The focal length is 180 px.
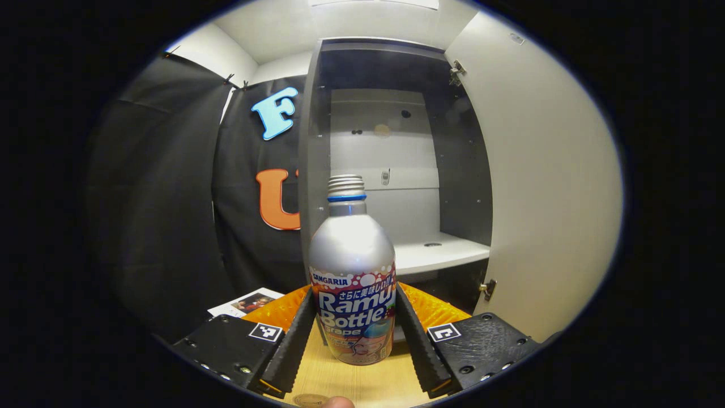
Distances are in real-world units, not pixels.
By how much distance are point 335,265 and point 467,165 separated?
16.23 inches

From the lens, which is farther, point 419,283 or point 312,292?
point 419,283

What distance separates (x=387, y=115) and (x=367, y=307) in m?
0.594

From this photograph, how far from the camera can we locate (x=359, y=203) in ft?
0.379

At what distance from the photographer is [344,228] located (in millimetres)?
107

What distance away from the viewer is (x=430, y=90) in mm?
466

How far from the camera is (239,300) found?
0.387m

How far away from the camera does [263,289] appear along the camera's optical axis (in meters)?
0.494

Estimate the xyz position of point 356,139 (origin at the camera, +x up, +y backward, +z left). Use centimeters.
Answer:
(22.6, -51.1, 1.3)

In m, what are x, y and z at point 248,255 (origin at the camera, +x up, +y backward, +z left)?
(-0.248, -0.660, 0.496)

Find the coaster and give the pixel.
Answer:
(309, 400)

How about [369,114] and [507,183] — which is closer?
[507,183]

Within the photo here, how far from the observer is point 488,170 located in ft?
0.973

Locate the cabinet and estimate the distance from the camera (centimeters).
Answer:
[396,141], 52.0 centimeters

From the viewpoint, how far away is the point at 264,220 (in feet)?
2.189

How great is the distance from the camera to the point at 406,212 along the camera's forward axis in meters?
0.518

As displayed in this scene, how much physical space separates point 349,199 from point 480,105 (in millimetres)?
380

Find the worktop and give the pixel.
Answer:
(352, 382)

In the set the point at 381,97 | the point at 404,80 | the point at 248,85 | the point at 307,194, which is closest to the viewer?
the point at 307,194

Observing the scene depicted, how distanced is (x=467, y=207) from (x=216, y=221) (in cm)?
95.1
